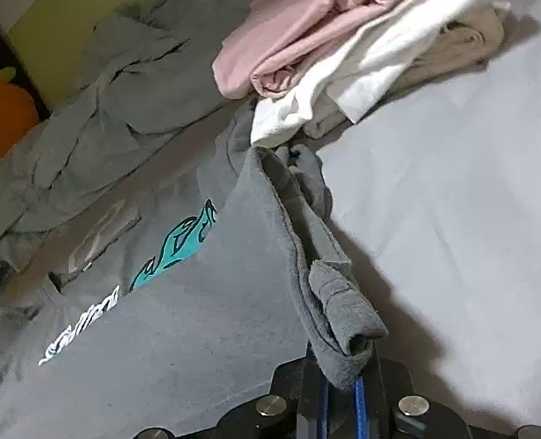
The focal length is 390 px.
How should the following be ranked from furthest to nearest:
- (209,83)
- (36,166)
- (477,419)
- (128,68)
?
(36,166), (128,68), (209,83), (477,419)

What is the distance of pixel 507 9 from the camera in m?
0.236

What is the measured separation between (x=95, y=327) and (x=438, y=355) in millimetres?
262

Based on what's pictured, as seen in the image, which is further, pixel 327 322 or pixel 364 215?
pixel 364 215

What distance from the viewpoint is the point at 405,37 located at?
8.46 inches

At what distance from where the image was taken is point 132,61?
68.4 centimetres

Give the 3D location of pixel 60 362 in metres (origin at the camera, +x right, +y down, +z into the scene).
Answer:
(-0.189, 0.119, 0.286)

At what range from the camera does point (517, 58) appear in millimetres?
194

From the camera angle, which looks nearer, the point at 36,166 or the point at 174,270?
the point at 174,270

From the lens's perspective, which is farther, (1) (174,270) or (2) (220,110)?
(2) (220,110)

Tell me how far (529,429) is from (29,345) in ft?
1.592

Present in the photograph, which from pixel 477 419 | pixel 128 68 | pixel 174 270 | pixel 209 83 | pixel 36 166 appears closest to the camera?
pixel 477 419

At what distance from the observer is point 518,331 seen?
103 millimetres

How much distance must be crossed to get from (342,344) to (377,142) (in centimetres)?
15.7

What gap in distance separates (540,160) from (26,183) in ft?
3.093

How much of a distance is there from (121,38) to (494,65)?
3.023 feet

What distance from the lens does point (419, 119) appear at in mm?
218

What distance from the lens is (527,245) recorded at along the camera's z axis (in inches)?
4.71

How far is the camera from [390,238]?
0.166m

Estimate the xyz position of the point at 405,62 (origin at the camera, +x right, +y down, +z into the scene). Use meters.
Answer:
(0.086, -0.105, 0.230)

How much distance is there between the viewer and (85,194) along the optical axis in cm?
68.7

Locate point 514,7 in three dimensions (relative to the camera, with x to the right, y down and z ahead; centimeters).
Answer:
(18.7, -17.6, 23.2)

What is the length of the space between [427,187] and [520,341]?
91 millimetres
